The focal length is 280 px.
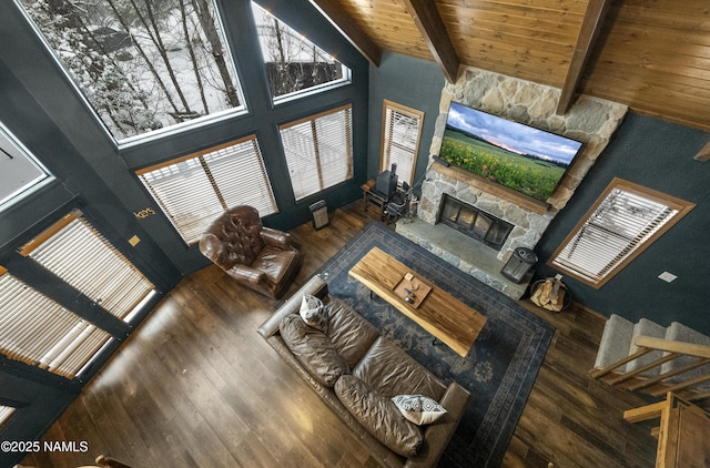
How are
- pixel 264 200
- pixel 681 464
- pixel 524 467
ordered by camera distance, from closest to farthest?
pixel 681 464
pixel 524 467
pixel 264 200

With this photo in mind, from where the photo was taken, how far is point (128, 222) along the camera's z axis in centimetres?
376

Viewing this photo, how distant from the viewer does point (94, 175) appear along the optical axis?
3271mm

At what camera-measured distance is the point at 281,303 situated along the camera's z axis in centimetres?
447

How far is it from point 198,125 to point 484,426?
512cm

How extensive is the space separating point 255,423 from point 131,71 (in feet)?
14.2

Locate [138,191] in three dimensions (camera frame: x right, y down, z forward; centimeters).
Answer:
(-281, -55, 368)

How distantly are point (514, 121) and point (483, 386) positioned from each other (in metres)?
3.38

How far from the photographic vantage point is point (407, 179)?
5508 mm

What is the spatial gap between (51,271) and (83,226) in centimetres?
55

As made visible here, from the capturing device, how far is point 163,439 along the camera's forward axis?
128 inches

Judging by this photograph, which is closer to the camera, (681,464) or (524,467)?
(681,464)

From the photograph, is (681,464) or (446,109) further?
(446,109)

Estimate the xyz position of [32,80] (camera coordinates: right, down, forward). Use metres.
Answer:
(-2.95, -1.41, 2.60)

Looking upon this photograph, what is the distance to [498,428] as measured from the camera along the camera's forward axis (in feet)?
10.9

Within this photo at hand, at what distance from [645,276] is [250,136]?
5.67 metres

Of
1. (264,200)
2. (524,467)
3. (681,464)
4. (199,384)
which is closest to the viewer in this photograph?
(681,464)

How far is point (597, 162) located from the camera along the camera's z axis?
3383mm

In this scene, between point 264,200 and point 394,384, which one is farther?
point 264,200

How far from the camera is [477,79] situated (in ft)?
12.2

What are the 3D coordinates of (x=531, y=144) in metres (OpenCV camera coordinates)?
(2.23, -1.12, 3.57)

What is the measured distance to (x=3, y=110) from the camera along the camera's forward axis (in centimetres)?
249

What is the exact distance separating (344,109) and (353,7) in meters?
1.54
